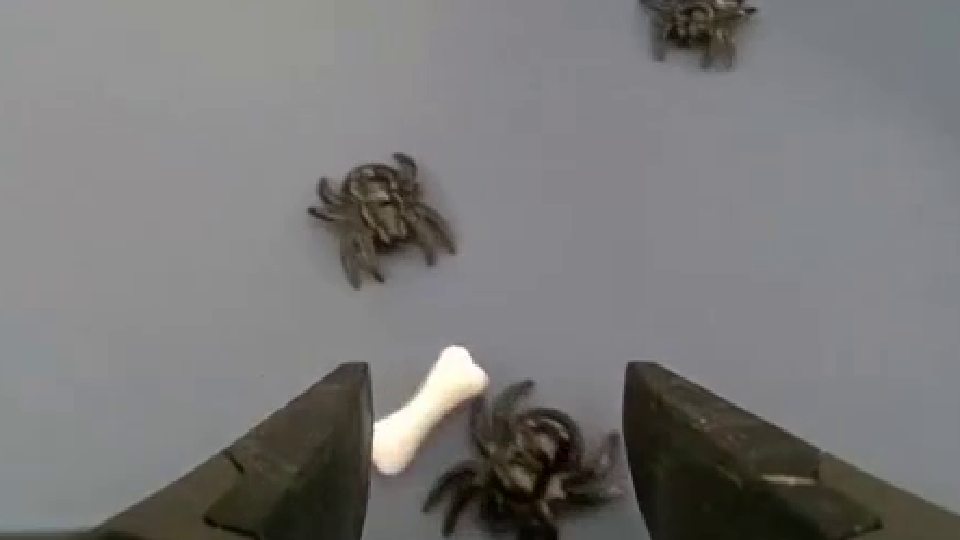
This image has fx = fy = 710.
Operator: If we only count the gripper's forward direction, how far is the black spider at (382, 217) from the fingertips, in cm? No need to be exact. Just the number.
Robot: 4
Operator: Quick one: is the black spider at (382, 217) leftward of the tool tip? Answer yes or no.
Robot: Yes
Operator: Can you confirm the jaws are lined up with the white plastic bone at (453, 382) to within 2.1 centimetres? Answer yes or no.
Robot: Yes
